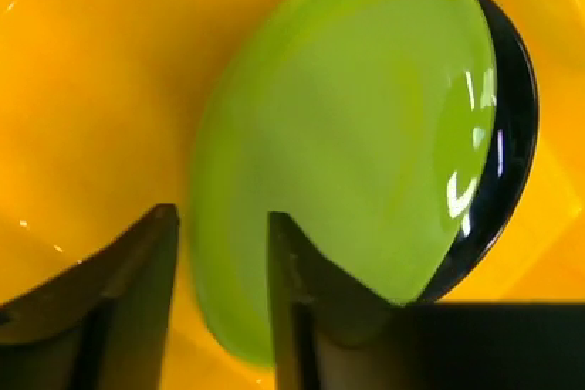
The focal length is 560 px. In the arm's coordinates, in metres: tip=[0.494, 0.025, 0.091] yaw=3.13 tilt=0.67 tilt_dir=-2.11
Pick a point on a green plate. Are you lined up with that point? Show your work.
Green plate: at (350, 119)
Spot straight below the gripper: (185, 180)
Offset right in the picture ≈ 0.052 m
Offset up in the picture ≈ 0.018 m
Picture right, in the arm's axes = (cos(yaw), sin(yaw)) = (cos(3.13), sin(3.13)) = (-1.000, 0.012)
Picture up, in the arm's axes = (-sin(yaw), cos(yaw)) = (-0.012, -1.000)
Move = offset right × picture right + offset up × picture up = 0.052 × (-1.000, 0.012) + 0.018 × (-0.012, -1.000) = (-0.052, -0.017) m
Target = tip + move = (0.494, 0.025) + (-0.052, -0.017) = (0.442, 0.008) m
Length of the move = √((-0.052)² + (-0.017)²) = 0.055 m
Lined up (within 0.02 m)? 0.055 ≥ 0.02, so no
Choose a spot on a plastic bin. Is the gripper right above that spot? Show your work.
Plastic bin: at (12, 34)
Spot straight below the gripper: (185, 180)
Offset right in the picture ≈ -0.047 m
Offset up in the picture ≈ 0.043 m
Picture right, in the arm's axes = (cos(yaw), sin(yaw)) = (cos(3.13), sin(3.13)) = (-1.000, 0.012)
Picture up, in the arm's axes = (-sin(yaw), cos(yaw)) = (-0.012, -1.000)
Move = offset right × picture right + offset up × picture up = -0.047 × (-1.000, 0.012) + 0.043 × (-0.012, -1.000) = (0.046, -0.044) m
Target = tip + move = (0.494, 0.025) + (0.046, -0.044) = (0.540, -0.019) m
Length of the move = √(0.046² + (-0.044)²) = 0.064 m
Lined up (within 0.02 m)? 0.064 ≥ 0.02, so no
